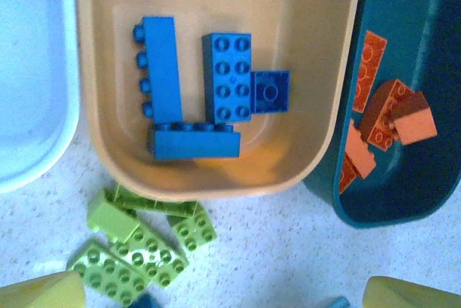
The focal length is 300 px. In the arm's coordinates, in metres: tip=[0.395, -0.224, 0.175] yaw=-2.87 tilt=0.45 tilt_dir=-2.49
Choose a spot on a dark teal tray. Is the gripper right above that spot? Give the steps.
Dark teal tray: pixel (401, 182)
Where the gripper would land: (157, 194)
Offset right in the image ≈ 0.278 m
Offset up in the image ≈ -0.040 m, ignoring height (the point only appears above the landing spot because of the viewpoint)
Image right, in the arm's axes = (cos(yaw), sin(yaw)) = (cos(-2.87), sin(-2.87)) = (-0.963, -0.268)
Image up, in the arm's axes = (-sin(yaw), cos(yaw)) = (0.268, -0.963)
Move = offset right × image right + offset up × image up = 0.278 × (-0.963, -0.268) + (-0.040) × (0.268, -0.963) = (-0.278, -0.036) m
Goal = tip + move = (0.395, -0.224) + (-0.278, -0.036) = (0.117, -0.260) m
Distance to move = √((-0.278)² + (-0.036)²) = 0.280 m
Lined up (within 0.02 m)? 0.280 ≥ 0.02, so no
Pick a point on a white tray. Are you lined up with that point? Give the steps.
White tray: pixel (22, 91)
Where the gripper would land: (157, 194)
Offset right in the image ≈ -0.071 m
Offset up in the image ≈ 0.059 m
Image right, in the arm's axes = (cos(yaw), sin(yaw)) = (cos(-2.87), sin(-2.87)) = (-0.963, -0.268)
Image up, in the arm's axes = (-sin(yaw), cos(yaw)) = (0.268, -0.963)
Move = offset right × image right + offset up × image up = -0.071 × (-0.963, -0.268) + 0.059 × (0.268, -0.963) = (0.084, -0.038) m
Goal = tip + move = (0.395, -0.224) + (0.084, -0.038) = (0.479, -0.262) m
Distance to move = √(0.084² + (-0.038)²) = 0.092 m
Lined up (within 0.02 m)? 0.092 ≥ 0.02, so no
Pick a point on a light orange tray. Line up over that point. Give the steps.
Light orange tray: pixel (309, 45)
Where the gripper would land: (157, 194)
Offset right in the image ≈ 0.126 m
Offset up in the image ≈ 0.091 m
Image right, in the arm's axes = (cos(yaw), sin(yaw)) = (cos(-2.87), sin(-2.87)) = (-0.963, -0.268)
Image up, in the arm's axes = (-sin(yaw), cos(yaw)) = (0.268, -0.963)
Move = offset right × image right + offset up × image up = 0.126 × (-0.963, -0.268) + 0.091 × (0.268, -0.963) = (-0.097, -0.121) m
Goal = tip + move = (0.395, -0.224) + (-0.097, -0.121) = (0.298, -0.345) m
Distance to move = √((-0.097)² + (-0.121)²) = 0.155 m
Lined up to begin with (within 0.02 m)? 0.155 ≥ 0.02, so no
